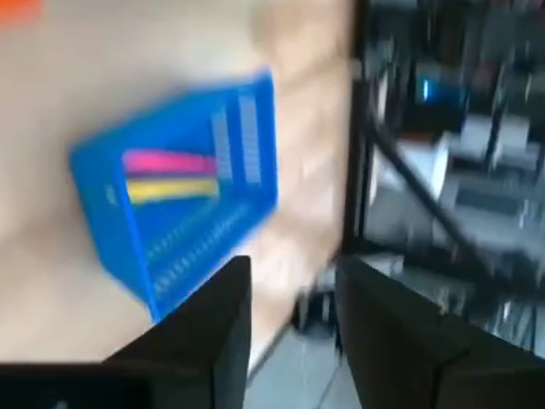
Q: From the camera's point of view, is the spot at (94,245) or the spot at (523,234) farther away?
A: The spot at (523,234)
Q: What's the depth to the spot at (301,294)?
A: 65.5cm
Q: What's the depth of the spot at (131,319) in this frame?
A: 32.4cm
Q: What's the depth to the spot at (513,291)?
A: 67.2cm
Q: From the spot at (379,132), how far is the spot at (388,260)?
A: 21.8cm
Q: What's the range from the camera to the spot at (379,132)?
A: 67.3cm
